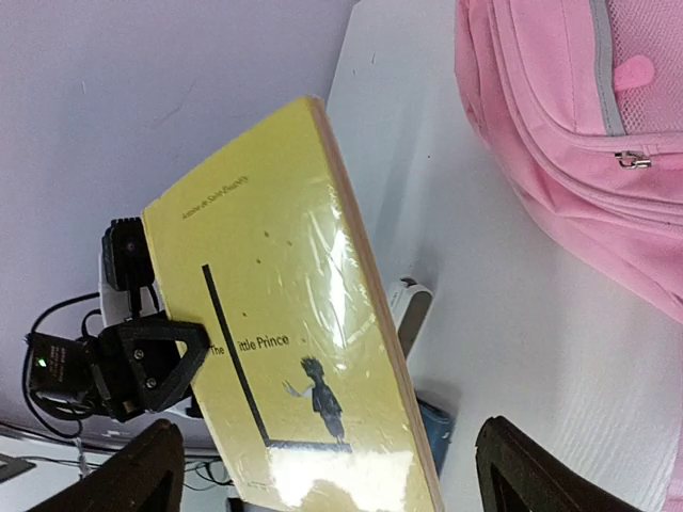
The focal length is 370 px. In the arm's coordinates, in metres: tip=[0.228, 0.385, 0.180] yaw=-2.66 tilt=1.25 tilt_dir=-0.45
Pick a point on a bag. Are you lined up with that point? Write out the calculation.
Bag: at (570, 84)
Spot straight below the gripper: (599, 394)
Gap right in the picture ≈ 0.063 m (measured in the arm's xy plane; from this camera angle, the point appears left of the landing spot)
Gap up in the picture ≈ 0.143 m
Picture right, in the arm's axes = (cos(yaw), sin(yaw)) = (cos(-2.66), sin(-2.66)) = (-0.886, -0.463)
Picture up, in the arm's axes = (-sin(yaw), cos(yaw)) = (0.463, -0.886)
Move = gap right × picture right + gap up × picture up = 0.063 × (-0.886, -0.463) + 0.143 × (0.463, -0.886) = (0.010, -0.156) m
New position = tip + move = (0.228, 0.385) + (0.010, -0.156) = (0.238, 0.229) m
Length of the move = √(0.010² + (-0.156)²) = 0.156 m
Lined up (within 0.02 m)? 0.156 ≥ 0.02, so no
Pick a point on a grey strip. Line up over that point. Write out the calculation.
Grey strip: at (601, 43)
Spot straight below the gripper: (599, 394)
Gap right in the picture ≈ 0.090 m
Gap up in the picture ≈ 0.148 m
Picture right, in the arm's axes = (cos(yaw), sin(yaw)) = (cos(-2.66), sin(-2.66)) = (-0.886, -0.463)
Picture up, in the arm's axes = (-sin(yaw), cos(yaw)) = (0.463, -0.886)
Move = gap right × picture right + gap up × picture up = 0.090 × (-0.886, -0.463) + 0.148 × (0.463, -0.886) = (-0.011, -0.173) m
New position = tip + move = (0.228, 0.385) + (-0.011, -0.173) = (0.217, 0.212) m
Length of the move = √((-0.011)² + (-0.173)²) = 0.173 m
Lined up before moving (within 0.02 m)? 0.173 ≥ 0.02, so no
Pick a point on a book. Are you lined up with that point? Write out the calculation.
Book: at (259, 245)
Spot straight below the gripper: (599, 394)
Gap right in the picture ≈ -0.058 m
Gap up in the picture ≈ 0.081 m
Picture right, in the arm's axes = (cos(yaw), sin(yaw)) = (cos(-2.66), sin(-2.66)) = (-0.886, -0.463)
Picture up, in the arm's axes = (-sin(yaw), cos(yaw)) = (0.463, -0.886)
Move = gap right × picture right + gap up × picture up = -0.058 × (-0.886, -0.463) + 0.081 × (0.463, -0.886) = (0.089, -0.045) m
New position = tip + move = (0.228, 0.385) + (0.089, -0.045) = (0.317, 0.340) m
Length of the move = √(0.089² + (-0.045)²) = 0.100 m
Lined up (within 0.02 m)? 0.100 ≥ 0.02, so no
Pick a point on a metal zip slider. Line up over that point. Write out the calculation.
Metal zip slider: at (630, 160)
Spot straight below the gripper: (599, 394)
Gap right in the picture ≈ 0.071 m
Gap up in the picture ≈ 0.097 m
Picture right, in the arm's axes = (cos(yaw), sin(yaw)) = (cos(-2.66), sin(-2.66)) = (-0.886, -0.463)
Picture up, in the arm's axes = (-sin(yaw), cos(yaw)) = (0.463, -0.886)
Move = gap right × picture right + gap up × picture up = 0.071 × (-0.886, -0.463) + 0.097 × (0.463, -0.886) = (-0.018, -0.119) m
New position = tip + move = (0.228, 0.385) + (-0.018, -0.119) = (0.210, 0.266) m
Length of the move = √((-0.018)² + (-0.119)²) = 0.120 m
Lined up before moving (within 0.02 m)? 0.120 ≥ 0.02, so no
